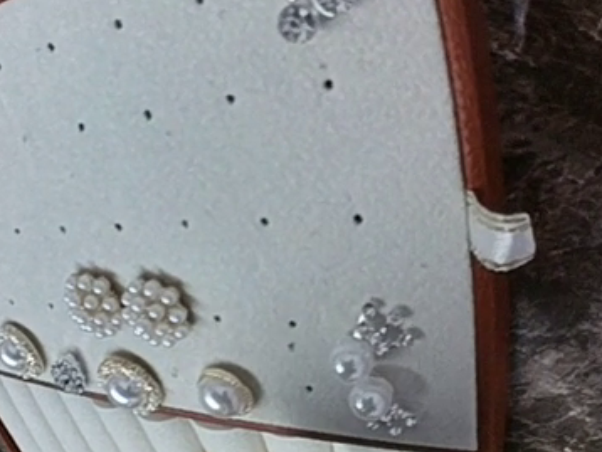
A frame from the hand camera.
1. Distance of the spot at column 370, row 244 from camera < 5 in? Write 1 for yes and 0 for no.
1
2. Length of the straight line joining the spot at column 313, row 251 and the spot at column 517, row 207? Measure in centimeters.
3.7 cm
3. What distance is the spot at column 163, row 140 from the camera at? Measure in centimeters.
8.4 cm
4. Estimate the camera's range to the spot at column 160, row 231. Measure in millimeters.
93 mm
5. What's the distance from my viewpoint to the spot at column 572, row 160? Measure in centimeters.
8.6 cm
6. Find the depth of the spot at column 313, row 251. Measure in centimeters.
8.3 cm
